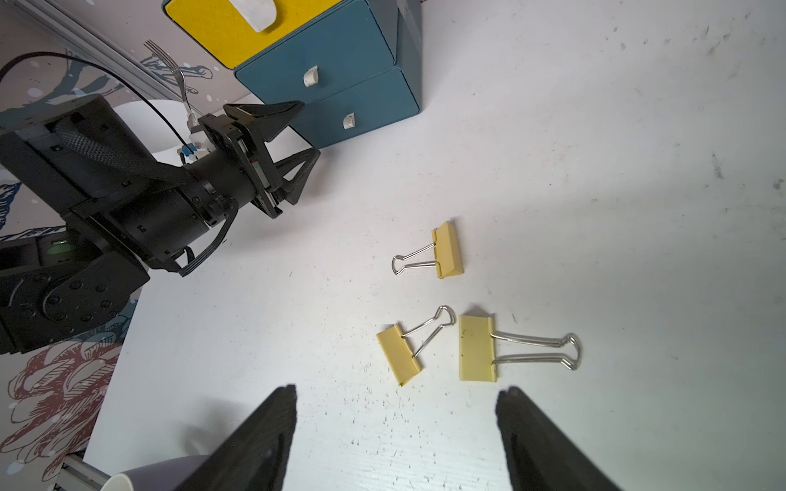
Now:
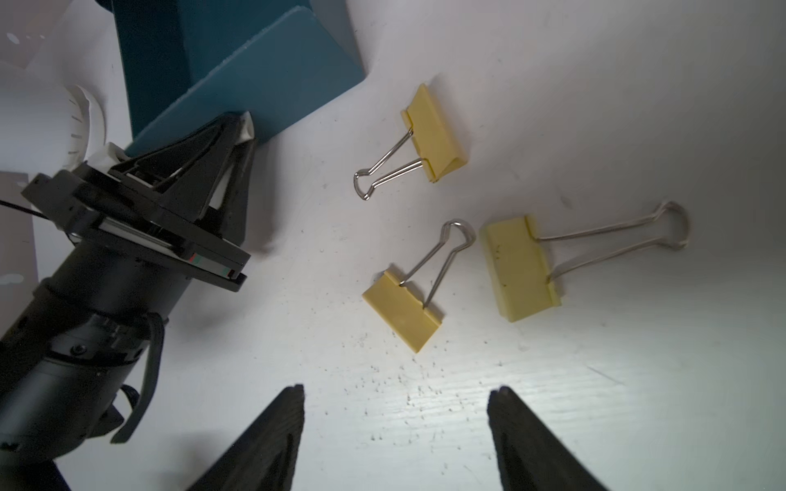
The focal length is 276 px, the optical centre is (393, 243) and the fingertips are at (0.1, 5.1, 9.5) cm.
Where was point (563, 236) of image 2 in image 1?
[507, 338]
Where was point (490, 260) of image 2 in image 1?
[459, 337]
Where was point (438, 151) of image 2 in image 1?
[447, 261]
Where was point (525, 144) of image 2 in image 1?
[498, 274]
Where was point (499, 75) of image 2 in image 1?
[493, 229]
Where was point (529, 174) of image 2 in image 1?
[497, 292]
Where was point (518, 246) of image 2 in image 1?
[478, 335]
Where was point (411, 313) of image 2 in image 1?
[403, 358]
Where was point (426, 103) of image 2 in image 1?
[447, 232]
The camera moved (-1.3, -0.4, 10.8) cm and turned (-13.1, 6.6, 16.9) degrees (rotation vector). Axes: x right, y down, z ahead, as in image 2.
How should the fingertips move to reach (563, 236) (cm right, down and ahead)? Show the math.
In image 1: (507, 338)
Lens distortion: small
Corrected for the turn = (507, 338) rotated by (13.1, -6.6, -16.9) degrees = (480, 241)
Disparity in x = 480 − 563 = -83 px
Pixels from centre = 480 − 393 = 87 px
Depth = (focal length × move right − pixels from centre × move ahead) ÷ disparity = (276 × (-1.3) − 87 × 10.8) ÷ (-83) = (-358.8 − 939.6) ÷ (-83) = -1298.4 ÷ (-83) = 15.6 cm
Right of the camera = (x − centre x) × depth ÷ focal length = (563 − 393) × 15.6 ÷ 276 = 9.6 cm
Down from the camera = (y − centre y) × depth ÷ focal length = (236 − 243) × 15.6 ÷ 276 = -0.4 cm
Offset = (right, down, depth) − fingertips = (9.6, -0.4, 15.6) − (0.1, 5.1, 9.5) = (9.5, -5.5, 6.1) cm
Between the fingers? no
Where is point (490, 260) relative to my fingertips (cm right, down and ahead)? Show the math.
In image 1: (459, 337)
Lens distortion: small
Corrected for the turn = (459, 337) rotated by (13.1, -6.6, -16.9) degrees = (438, 253)
Disparity in x = 438 − 490 = -52 px
Pixels from centre = 438 − 393 = 45 px
Depth = (focal length × move right − pixels from centre × move ahead) ÷ disparity = (276 × (-1.3) − 45 × 10.8) ÷ (-52) = (-358.8 − 486) ÷ (-52) = -844.8 ÷ (-52) = 16.2 cm
Right of the camera = (x − centre x) × depth ÷ focal length = (490 − 393) × 16.2 ÷ 276 = 5.7 cm
Down from the camera = (y − centre y) × depth ÷ focal length = (260 − 243) × 16.2 ÷ 276 = 1.0 cm
Offset = (right, down, depth) − fingertips = (5.7, 1.0, 16.2) − (0.1, 5.1, 9.5) = (5.6, -4.1, 6.7) cm
Between the fingers? no
